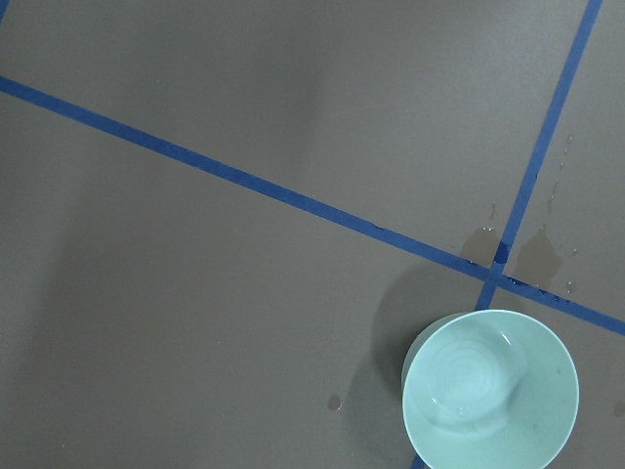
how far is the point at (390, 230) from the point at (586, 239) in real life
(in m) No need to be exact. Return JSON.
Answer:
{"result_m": 0.15}
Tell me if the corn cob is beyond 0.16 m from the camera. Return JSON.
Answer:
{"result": null}
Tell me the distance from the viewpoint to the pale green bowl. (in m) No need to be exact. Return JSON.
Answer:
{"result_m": 0.34}
